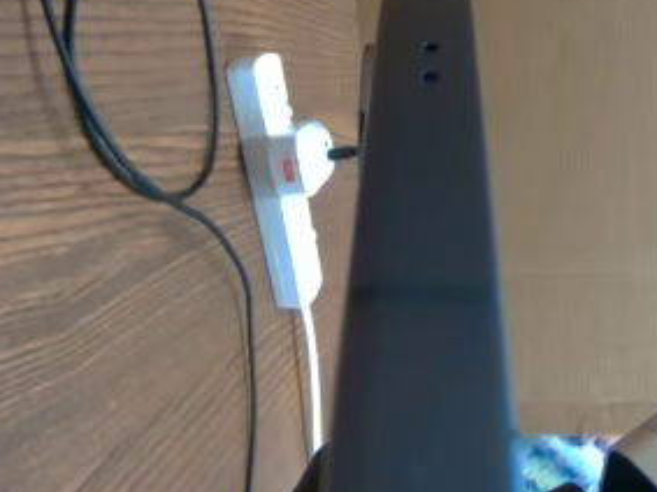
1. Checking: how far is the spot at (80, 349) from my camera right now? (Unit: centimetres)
38.7 cm
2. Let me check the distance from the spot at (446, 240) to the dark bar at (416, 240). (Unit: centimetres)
0.3 cm
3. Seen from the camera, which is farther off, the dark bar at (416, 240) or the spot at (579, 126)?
the spot at (579, 126)
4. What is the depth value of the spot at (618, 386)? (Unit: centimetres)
95.3 cm
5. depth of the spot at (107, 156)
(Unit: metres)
0.416 m
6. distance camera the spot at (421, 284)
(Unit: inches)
2.9 in
